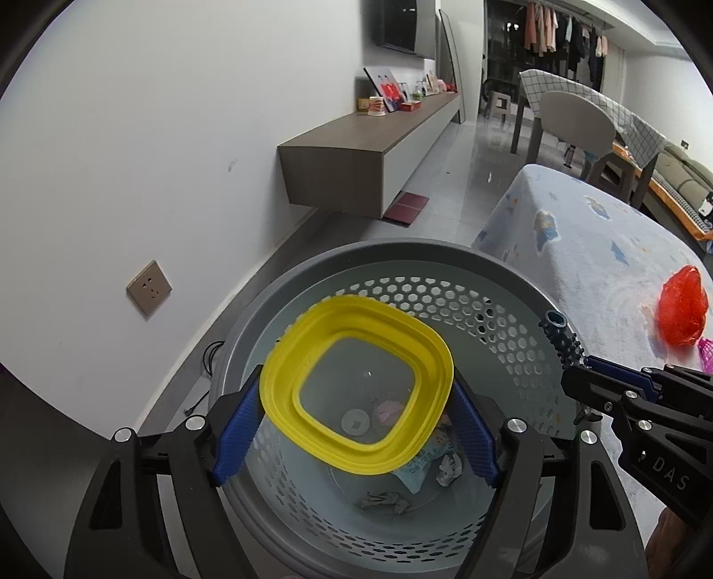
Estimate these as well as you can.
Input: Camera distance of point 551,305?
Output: The depth is 17.7 centimeters.
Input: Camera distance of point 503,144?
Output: The depth is 209.1 centimeters.
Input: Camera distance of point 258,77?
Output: The depth is 50.8 centimeters.
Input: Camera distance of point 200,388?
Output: The depth is 61.3 centimeters.
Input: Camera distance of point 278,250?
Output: The depth is 85.3 centimeters.
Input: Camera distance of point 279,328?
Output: The depth is 21.5 centimeters.
